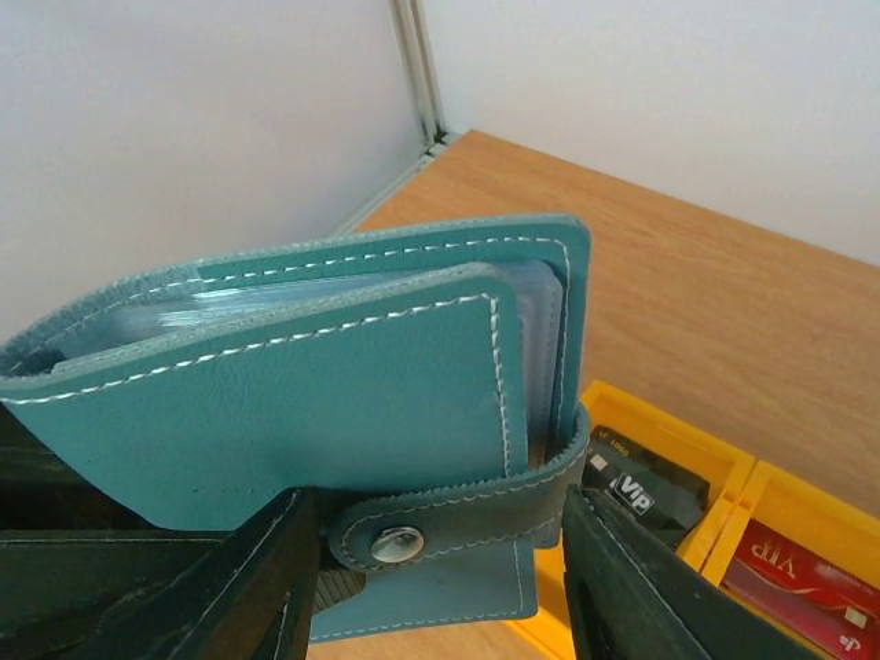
Would the centre of the photo get closer to the dark card at (x=635, y=492) if the dark card at (x=635, y=492) were nudged slightly leftward? Answer in JSON.
=> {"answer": "yes"}
If a box is put right beside the red card at (x=805, y=571) on its right-hand side in the picture, is it horizontally closer to the dark card at (x=635, y=492) than the red card at (x=805, y=571) is? Answer in JSON.
=> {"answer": "no"}
Is a small leftward camera yaw a good way to centre the red card at (x=805, y=571)? Answer in JSON.
=> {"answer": "no"}
